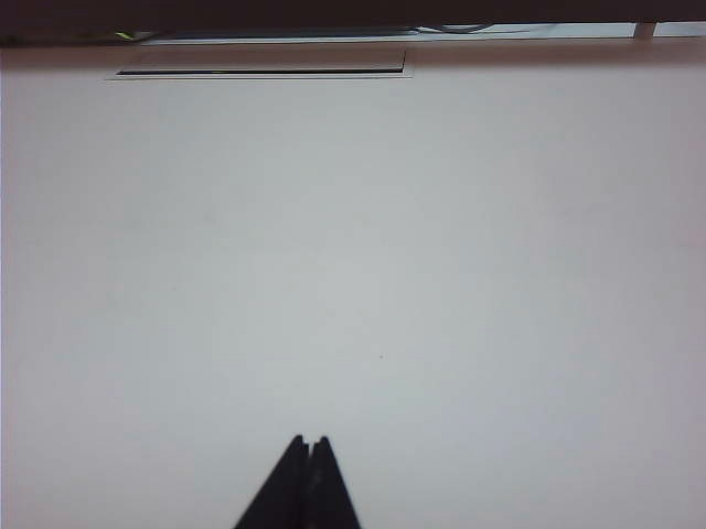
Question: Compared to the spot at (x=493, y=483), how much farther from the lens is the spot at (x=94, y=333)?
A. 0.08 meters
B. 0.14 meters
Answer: A.

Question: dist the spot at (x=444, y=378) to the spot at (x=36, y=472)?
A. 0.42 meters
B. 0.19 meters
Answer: B.

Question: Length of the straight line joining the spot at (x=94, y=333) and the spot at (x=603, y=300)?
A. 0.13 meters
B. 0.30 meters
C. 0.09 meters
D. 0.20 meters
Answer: B.

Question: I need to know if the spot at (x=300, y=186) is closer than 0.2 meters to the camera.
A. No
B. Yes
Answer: A.

